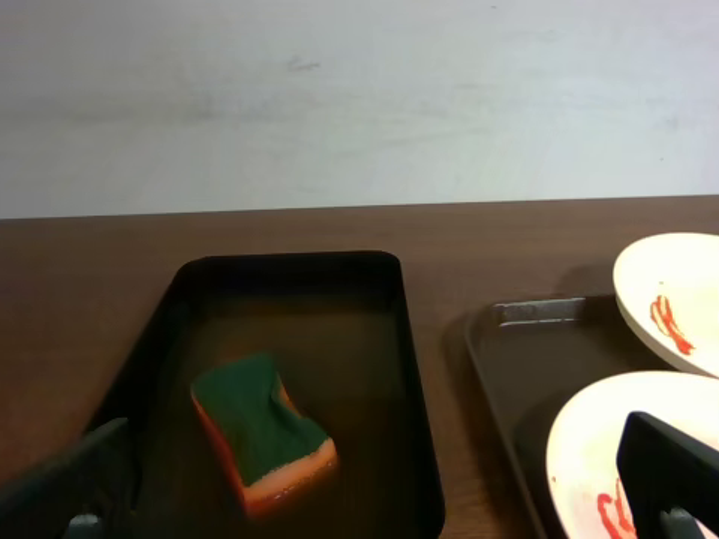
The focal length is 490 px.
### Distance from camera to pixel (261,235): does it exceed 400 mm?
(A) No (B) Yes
B

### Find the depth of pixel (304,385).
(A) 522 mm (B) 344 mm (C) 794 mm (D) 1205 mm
B

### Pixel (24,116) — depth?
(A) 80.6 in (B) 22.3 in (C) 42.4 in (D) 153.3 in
B

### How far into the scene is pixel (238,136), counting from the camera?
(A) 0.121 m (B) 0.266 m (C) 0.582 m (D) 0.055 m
C

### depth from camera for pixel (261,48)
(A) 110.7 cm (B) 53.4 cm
B

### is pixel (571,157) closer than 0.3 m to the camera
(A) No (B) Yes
A

